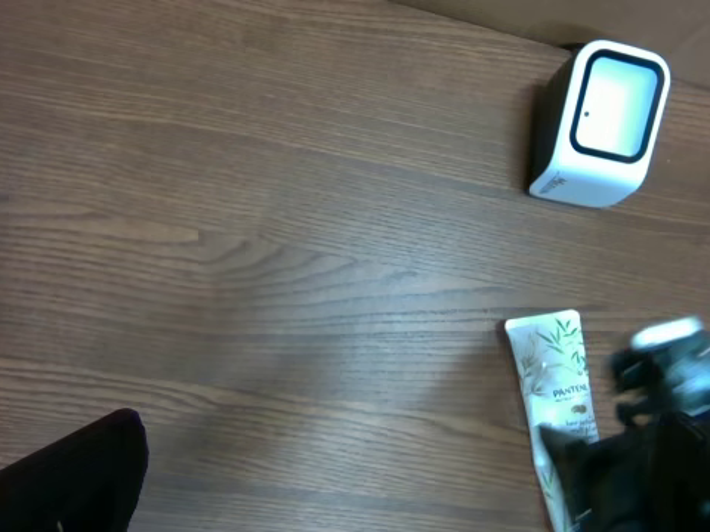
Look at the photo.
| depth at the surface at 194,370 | 39.1 centimeters |
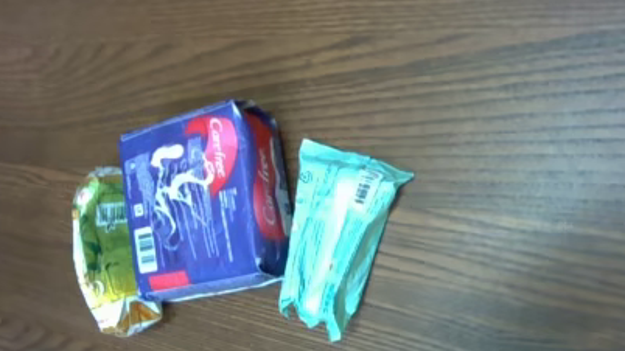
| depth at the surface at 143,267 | 38.3 centimeters |
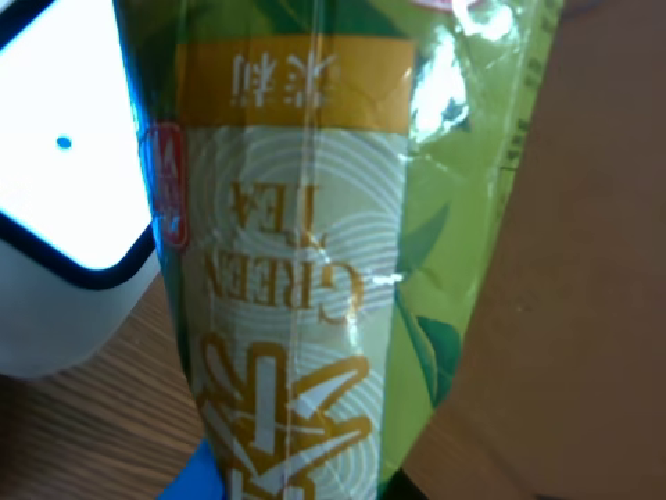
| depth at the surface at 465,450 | 45.6 centimeters |
